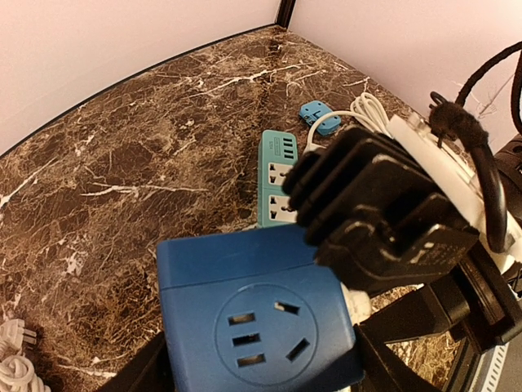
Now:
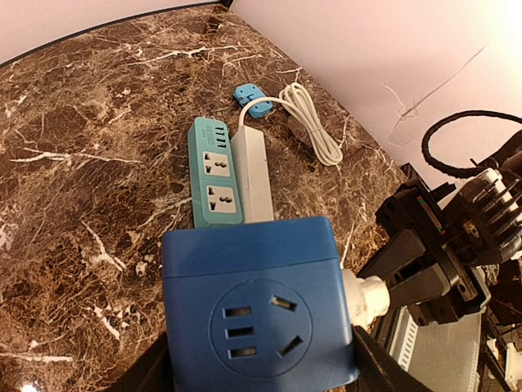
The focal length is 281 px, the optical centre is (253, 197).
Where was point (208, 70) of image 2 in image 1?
[271, 92]
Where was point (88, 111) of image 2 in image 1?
[153, 145]
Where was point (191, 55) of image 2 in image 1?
[252, 79]
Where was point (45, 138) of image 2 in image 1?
[113, 173]
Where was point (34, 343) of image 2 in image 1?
[96, 359]
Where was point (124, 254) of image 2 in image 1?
hidden
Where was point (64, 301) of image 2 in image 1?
[127, 323]
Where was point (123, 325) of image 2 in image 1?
hidden
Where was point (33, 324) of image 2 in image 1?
[97, 342]
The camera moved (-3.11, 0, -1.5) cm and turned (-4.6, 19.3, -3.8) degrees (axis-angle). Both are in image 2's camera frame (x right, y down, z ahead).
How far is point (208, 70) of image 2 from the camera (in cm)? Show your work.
Same point in image 1: (271, 92)
Lens distortion: too large to triangulate
Estimated depth ≈ 47.4 cm
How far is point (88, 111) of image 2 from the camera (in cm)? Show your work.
Same point in image 1: (153, 145)
Lens distortion: too large to triangulate
Estimated depth ≈ 32.0 cm
